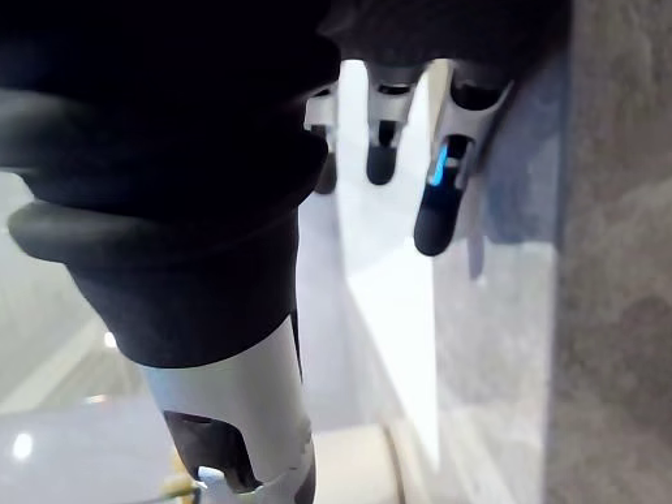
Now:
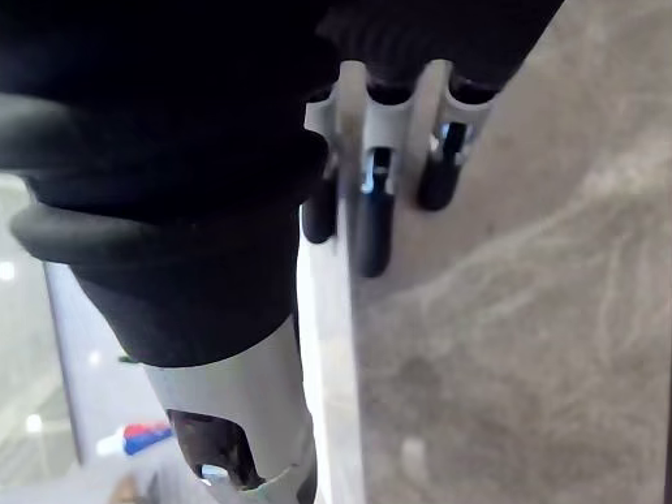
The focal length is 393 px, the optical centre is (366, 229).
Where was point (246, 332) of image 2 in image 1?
on the gripper
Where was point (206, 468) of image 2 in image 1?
on the gripper
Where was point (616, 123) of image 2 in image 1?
out of view
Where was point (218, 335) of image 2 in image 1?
on the gripper
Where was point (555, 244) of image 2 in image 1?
out of view
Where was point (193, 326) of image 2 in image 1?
on the gripper
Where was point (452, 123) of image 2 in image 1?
moved
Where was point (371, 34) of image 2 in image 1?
on the gripper
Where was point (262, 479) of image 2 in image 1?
on the gripper
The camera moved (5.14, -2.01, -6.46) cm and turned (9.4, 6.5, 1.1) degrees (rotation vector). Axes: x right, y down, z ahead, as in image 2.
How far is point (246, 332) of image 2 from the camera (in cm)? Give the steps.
Match in image 1: it moves with the camera, so can't triangulate
Estimated depth ≈ 7.0 cm
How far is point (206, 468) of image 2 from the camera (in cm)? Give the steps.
Match in image 1: it moves with the camera, so can't triangulate
Estimated depth ≈ 8.4 cm
